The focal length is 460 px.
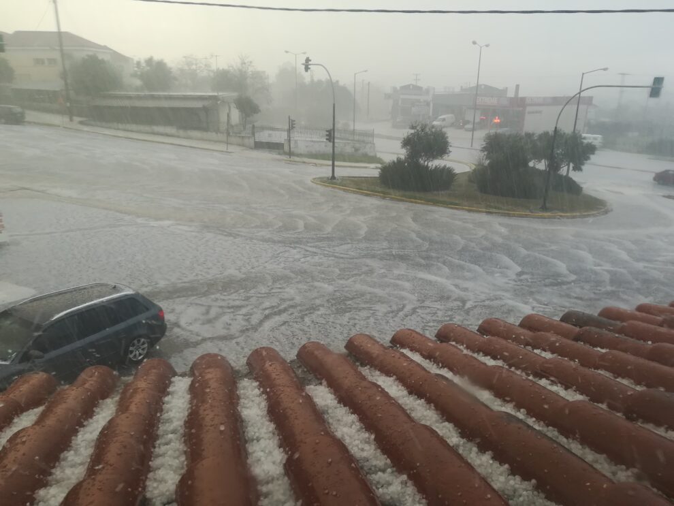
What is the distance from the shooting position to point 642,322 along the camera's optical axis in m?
5.13

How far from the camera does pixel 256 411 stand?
3059mm

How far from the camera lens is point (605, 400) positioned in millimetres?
3053

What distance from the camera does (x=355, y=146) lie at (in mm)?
48125

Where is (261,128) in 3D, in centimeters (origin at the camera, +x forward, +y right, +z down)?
(4991, -821, -1360)

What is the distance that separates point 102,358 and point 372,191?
21116 mm

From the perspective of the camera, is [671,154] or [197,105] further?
[671,154]

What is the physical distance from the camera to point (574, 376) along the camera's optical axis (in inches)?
133

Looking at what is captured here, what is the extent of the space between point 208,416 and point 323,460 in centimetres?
89

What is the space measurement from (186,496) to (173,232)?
14623 millimetres

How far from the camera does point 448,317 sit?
10.0m

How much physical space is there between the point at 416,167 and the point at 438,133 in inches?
126

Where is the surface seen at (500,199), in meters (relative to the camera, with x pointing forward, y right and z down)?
(27.39, 9.77, -3.18)

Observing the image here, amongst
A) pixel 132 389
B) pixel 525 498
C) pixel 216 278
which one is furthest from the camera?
pixel 216 278

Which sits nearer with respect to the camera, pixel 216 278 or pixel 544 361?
pixel 544 361

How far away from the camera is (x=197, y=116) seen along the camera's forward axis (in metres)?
50.8

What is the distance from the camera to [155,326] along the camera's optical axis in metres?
8.18

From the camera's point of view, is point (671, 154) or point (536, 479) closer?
point (536, 479)

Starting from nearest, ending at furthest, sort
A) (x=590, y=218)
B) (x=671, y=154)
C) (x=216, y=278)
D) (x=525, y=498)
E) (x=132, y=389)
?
(x=525, y=498) < (x=132, y=389) < (x=216, y=278) < (x=590, y=218) < (x=671, y=154)

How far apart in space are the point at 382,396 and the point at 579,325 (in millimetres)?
3387

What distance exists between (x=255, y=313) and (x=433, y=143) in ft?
73.8

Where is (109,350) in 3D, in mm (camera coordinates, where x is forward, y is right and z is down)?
(7473, -3723, 1592)

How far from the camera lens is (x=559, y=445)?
2375mm
